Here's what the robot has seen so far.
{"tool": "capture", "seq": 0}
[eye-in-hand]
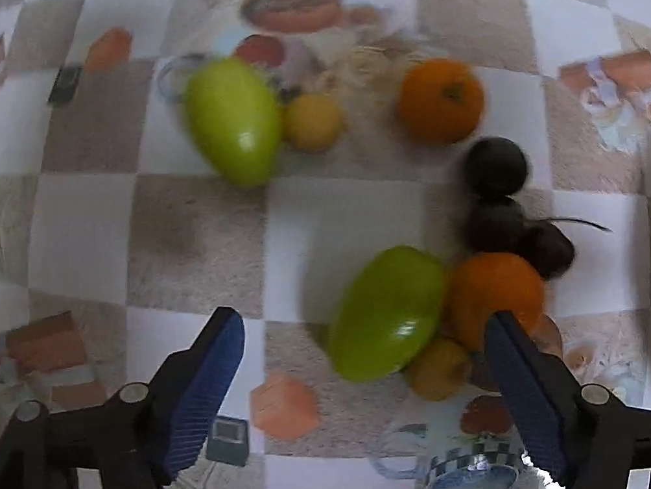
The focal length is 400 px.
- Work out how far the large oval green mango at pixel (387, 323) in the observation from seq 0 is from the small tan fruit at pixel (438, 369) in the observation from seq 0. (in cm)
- 3.0 centimeters
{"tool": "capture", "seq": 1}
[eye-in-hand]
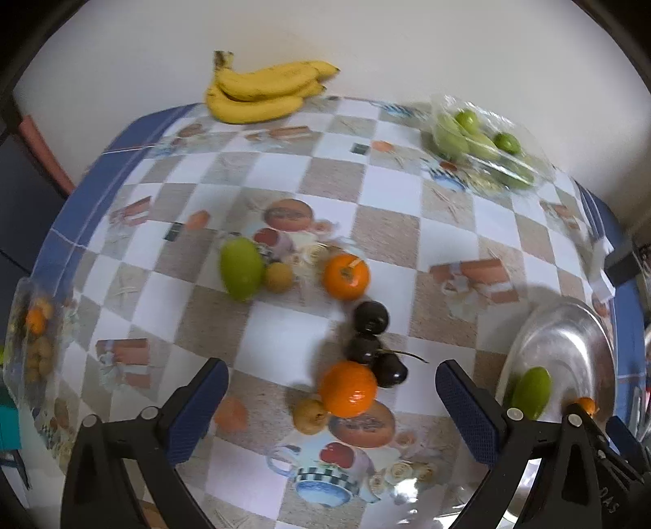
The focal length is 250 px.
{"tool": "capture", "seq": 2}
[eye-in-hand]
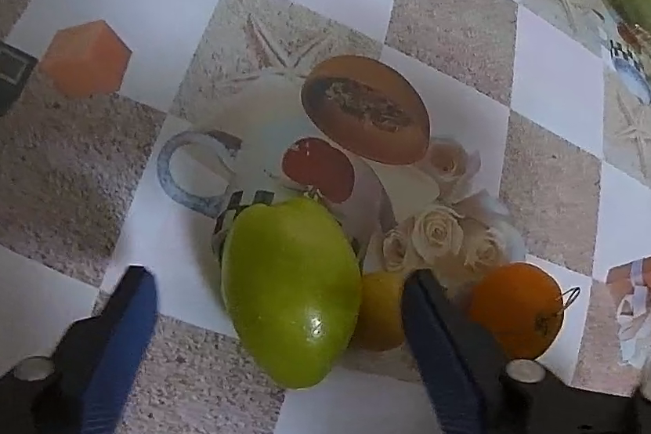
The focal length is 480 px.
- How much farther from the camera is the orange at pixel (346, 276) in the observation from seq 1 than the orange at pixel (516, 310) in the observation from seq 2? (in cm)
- 4.5 centimeters
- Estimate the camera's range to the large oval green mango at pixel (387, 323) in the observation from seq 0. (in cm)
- 13.3 centimeters
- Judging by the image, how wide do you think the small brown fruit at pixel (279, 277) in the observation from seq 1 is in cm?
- 2.4 centimeters
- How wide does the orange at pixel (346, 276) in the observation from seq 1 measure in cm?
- 3.6 centimeters
